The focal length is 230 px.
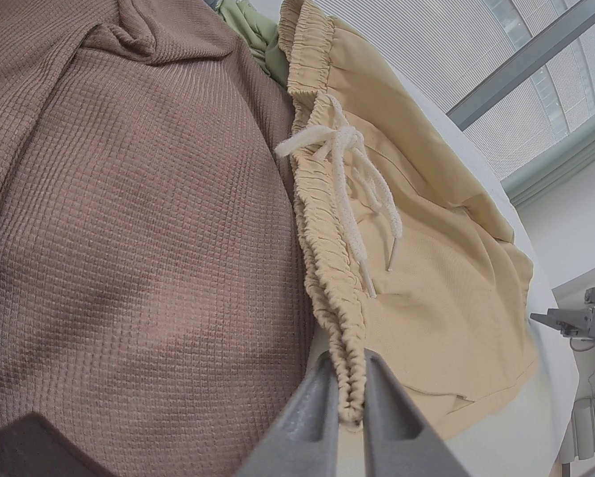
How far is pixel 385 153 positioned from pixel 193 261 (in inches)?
6.18

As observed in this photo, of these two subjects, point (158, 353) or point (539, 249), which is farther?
point (539, 249)

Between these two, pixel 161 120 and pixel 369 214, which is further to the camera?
pixel 369 214

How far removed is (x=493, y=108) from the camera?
925 millimetres

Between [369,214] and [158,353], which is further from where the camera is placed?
[369,214]

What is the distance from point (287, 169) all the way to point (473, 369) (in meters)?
0.20

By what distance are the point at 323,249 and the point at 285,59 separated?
18.0 centimetres

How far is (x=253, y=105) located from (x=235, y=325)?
13.8cm

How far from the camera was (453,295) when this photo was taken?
0.17 meters

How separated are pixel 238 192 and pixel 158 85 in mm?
66

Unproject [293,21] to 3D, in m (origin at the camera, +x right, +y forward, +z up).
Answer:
(-0.013, 0.149, 0.180)

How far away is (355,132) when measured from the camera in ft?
0.42

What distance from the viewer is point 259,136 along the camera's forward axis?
12.3 centimetres

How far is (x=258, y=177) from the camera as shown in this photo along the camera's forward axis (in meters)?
0.11

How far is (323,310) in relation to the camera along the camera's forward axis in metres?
0.09

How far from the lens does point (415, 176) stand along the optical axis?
0.570ft

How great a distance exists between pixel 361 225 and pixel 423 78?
4.554 feet

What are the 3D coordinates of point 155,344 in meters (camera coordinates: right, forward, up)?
(-0.047, 0.068, -0.034)

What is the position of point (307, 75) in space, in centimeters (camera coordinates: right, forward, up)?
(0.3, 14.3, 11.5)

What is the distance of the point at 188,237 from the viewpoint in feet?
0.28

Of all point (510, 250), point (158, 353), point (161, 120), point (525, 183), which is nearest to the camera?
point (158, 353)

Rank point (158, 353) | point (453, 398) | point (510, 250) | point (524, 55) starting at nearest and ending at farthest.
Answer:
point (158, 353) → point (453, 398) → point (510, 250) → point (524, 55)

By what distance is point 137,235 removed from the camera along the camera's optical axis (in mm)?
76
